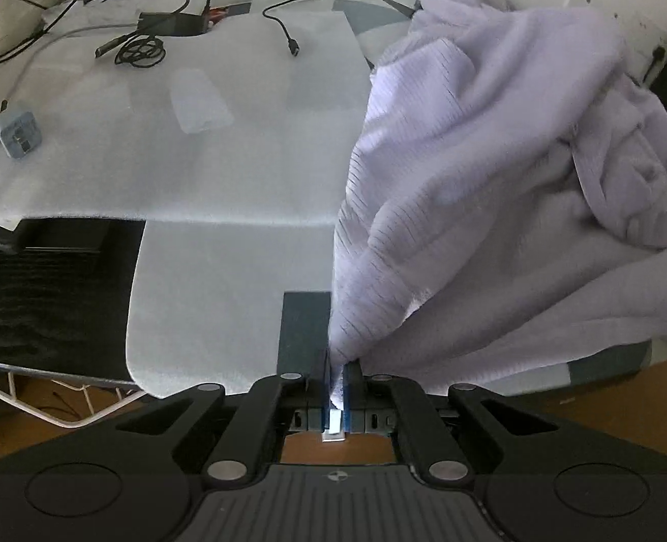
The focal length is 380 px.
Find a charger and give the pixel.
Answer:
[18,134]

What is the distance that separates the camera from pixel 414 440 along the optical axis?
0.069 m

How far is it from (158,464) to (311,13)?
45.6 centimetres

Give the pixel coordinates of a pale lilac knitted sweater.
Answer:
(497, 187)

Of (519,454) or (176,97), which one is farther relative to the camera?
(176,97)

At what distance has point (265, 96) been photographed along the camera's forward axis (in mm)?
272

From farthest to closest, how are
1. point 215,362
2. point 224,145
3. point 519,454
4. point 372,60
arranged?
1. point 372,60
2. point 224,145
3. point 215,362
4. point 519,454

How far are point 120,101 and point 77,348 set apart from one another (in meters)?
0.172

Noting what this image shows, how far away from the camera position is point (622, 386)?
0.240 m

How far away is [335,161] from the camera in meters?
0.254

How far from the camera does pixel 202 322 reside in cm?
18.9

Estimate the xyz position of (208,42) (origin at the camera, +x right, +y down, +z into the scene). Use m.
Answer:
(-0.117, -0.213, 0.294)

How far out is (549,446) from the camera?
0.060 metres

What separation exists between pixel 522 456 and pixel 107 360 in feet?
0.681

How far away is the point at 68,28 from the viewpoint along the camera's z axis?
0.284m

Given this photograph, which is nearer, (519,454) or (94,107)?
(519,454)

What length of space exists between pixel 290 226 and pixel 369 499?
184mm

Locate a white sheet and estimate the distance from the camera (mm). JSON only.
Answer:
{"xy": [142, 151], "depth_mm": 212}

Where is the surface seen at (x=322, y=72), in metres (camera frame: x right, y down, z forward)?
(-0.010, -0.178, 0.307)

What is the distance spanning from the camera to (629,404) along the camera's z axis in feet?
0.761
